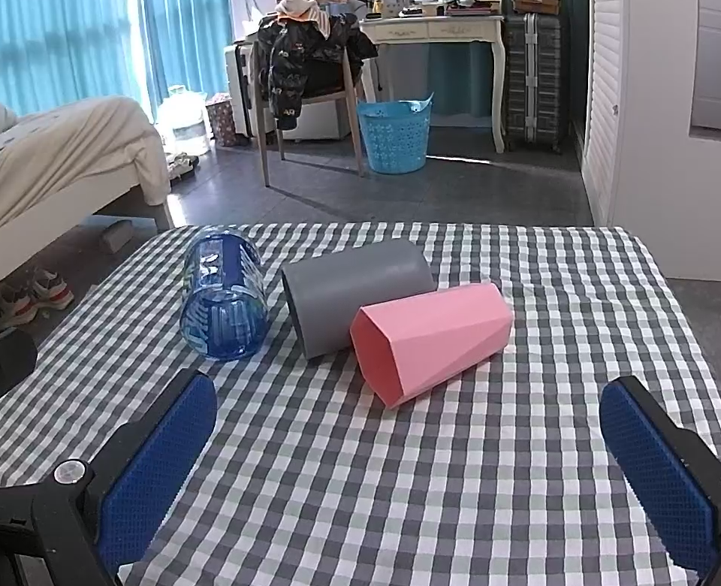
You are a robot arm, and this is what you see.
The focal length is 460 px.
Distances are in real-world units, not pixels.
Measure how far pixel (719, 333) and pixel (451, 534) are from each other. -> About 1.150 metres apart.
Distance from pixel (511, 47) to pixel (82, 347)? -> Estimated: 2.224 metres.
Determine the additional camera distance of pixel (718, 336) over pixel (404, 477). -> Pixel (718, 336) is farther by 0.686 metres.
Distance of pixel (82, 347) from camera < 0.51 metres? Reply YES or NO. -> YES
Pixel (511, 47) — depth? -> It's about 1.937 metres away.
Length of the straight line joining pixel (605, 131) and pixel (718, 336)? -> Just about 0.715 metres.
